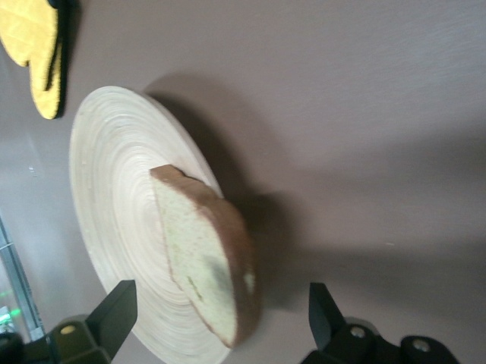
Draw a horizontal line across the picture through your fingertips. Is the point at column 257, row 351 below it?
Yes.
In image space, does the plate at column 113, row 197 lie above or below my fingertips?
Above.
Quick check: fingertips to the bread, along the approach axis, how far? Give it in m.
0.025 meters.
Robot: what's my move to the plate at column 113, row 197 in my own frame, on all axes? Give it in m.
0.155 meters to the left, 0.017 meters up and 0.215 meters forward.
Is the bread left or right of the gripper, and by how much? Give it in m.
0.014 meters to the left.
